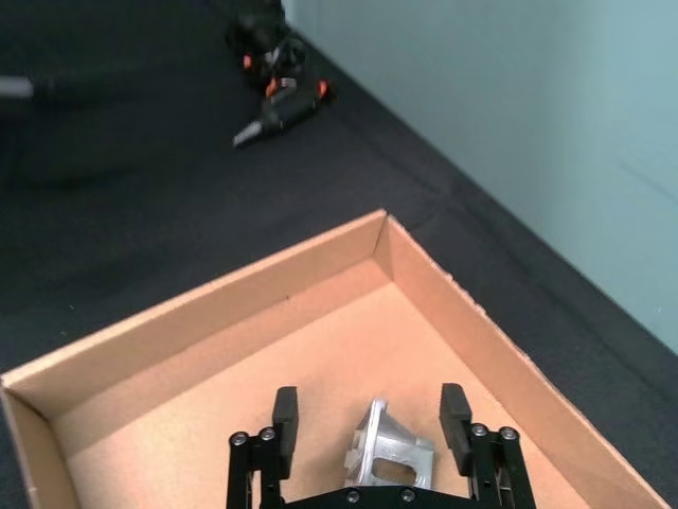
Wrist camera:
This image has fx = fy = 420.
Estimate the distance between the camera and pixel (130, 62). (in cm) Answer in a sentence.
The picture puts pixel (130, 62) at a depth of 36.5cm.
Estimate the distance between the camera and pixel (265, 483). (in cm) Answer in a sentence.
The picture puts pixel (265, 483) at a depth of 12.1cm.
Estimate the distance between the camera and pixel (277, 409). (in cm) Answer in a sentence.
The picture puts pixel (277, 409) at a depth of 14.5cm.
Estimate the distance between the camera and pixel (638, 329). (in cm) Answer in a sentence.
The picture puts pixel (638, 329) at a depth of 27.8cm.
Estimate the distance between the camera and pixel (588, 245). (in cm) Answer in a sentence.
The picture puts pixel (588, 245) at a depth of 57.0cm.
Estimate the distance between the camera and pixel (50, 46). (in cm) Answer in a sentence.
The picture puts pixel (50, 46) at a depth of 36.0cm.
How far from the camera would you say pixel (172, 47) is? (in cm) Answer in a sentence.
From the lens, pixel (172, 47) is about 39.2cm away.
